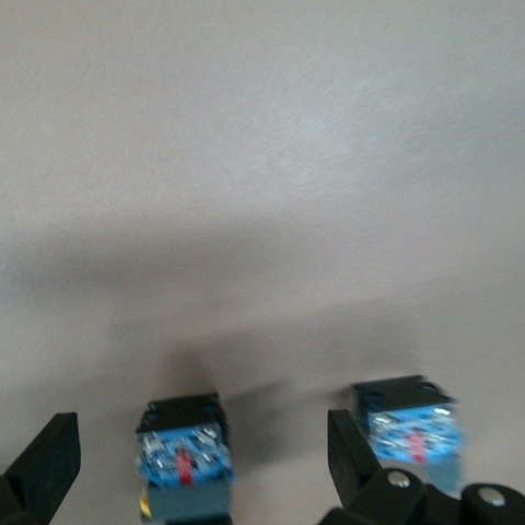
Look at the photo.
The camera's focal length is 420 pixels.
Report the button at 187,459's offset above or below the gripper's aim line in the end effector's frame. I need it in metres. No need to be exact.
0.01 metres down
